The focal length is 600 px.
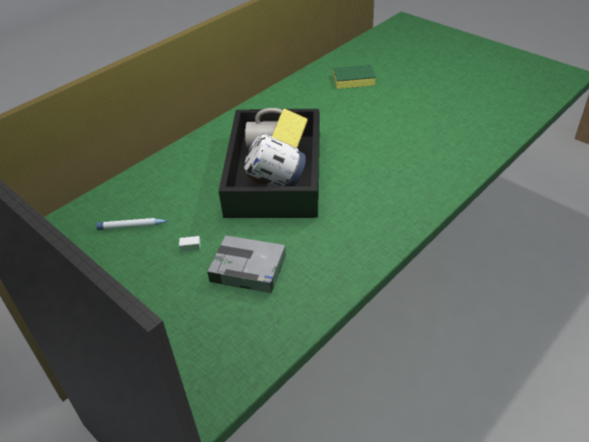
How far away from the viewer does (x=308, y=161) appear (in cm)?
137.7

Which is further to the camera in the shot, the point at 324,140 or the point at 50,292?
the point at 324,140

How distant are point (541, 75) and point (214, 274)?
42.69 inches

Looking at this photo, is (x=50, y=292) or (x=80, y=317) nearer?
(x=80, y=317)

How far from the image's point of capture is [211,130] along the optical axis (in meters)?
1.494

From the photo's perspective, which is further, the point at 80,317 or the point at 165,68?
the point at 165,68

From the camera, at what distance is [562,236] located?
2168mm

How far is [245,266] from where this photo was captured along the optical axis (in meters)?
1.112

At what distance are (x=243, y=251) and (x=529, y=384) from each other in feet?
3.525

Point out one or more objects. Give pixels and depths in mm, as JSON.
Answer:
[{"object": "sponge", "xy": [289, 128], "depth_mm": 1309}, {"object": "marker", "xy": [129, 224], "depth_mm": 1235}, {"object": "block", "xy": [189, 243], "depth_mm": 1178}]

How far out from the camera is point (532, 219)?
2.238 meters

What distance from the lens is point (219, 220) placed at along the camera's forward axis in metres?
1.250

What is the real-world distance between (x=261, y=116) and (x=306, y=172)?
18.9cm

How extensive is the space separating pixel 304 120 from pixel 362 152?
167mm

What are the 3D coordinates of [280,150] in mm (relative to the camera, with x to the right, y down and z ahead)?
(-27, -141, 1192)

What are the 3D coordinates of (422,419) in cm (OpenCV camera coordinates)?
(36.0, 55.6, 168.3)

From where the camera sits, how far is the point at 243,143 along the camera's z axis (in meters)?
1.442

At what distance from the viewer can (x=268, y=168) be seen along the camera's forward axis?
118.7 centimetres
